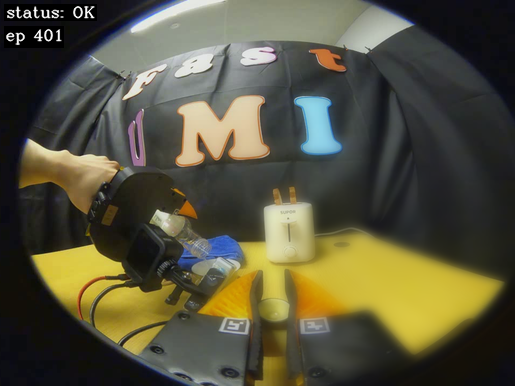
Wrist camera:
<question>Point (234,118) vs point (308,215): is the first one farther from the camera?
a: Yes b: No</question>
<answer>a</answer>
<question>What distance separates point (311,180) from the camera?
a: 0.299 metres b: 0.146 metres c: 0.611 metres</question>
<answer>c</answer>
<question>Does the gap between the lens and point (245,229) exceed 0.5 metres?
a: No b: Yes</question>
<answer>b</answer>
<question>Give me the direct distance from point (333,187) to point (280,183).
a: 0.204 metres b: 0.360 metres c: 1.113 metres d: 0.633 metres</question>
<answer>a</answer>
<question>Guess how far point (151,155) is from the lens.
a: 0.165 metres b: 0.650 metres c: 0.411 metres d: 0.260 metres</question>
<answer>b</answer>
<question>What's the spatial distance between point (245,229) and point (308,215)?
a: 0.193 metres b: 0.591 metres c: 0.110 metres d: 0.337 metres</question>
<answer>d</answer>
